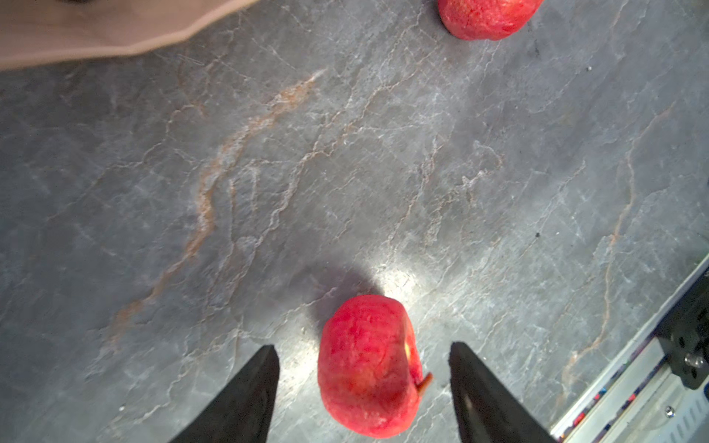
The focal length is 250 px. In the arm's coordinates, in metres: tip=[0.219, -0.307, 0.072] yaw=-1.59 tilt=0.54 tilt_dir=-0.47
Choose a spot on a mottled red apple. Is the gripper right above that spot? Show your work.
Mottled red apple: at (473, 19)
Where the gripper would land: (347, 346)
Gap right in the picture ≈ 0.076 m
Gap up in the picture ≈ 0.154 m
Picture right, in the arm's axes = (cos(yaw), sin(yaw)) = (cos(-1.59), sin(-1.59)) = (-0.019, -1.000)
Picture up, in the arm's axes = (-sin(yaw), cos(yaw)) = (1.000, -0.019)
Move = gap right × picture right + gap up × picture up = 0.076 × (-0.019, -1.000) + 0.154 × (1.000, -0.019) = (0.153, -0.079) m
New position = tip + move = (0.219, -0.307) + (0.153, -0.079) = (0.372, -0.386) m
Length of the move = √(0.153² + (-0.079)²) = 0.172 m
Lined up (within 0.02 m)? 0.172 ≥ 0.02, so no
